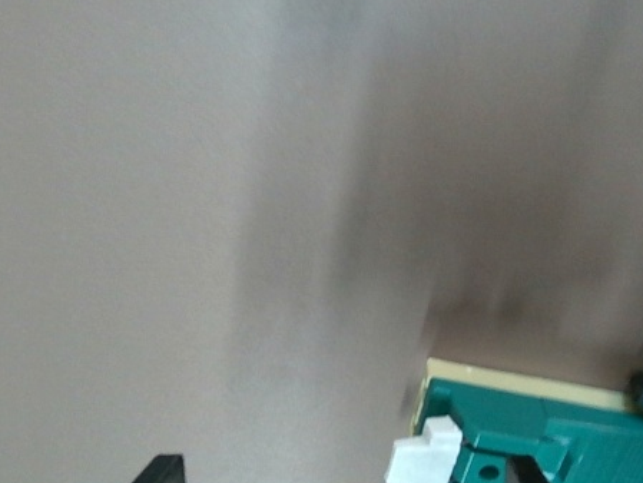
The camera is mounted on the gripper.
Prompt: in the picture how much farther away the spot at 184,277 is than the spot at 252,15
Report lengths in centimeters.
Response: 4.1

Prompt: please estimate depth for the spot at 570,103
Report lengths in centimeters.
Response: 20.5

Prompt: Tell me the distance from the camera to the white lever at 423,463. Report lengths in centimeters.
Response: 22.1

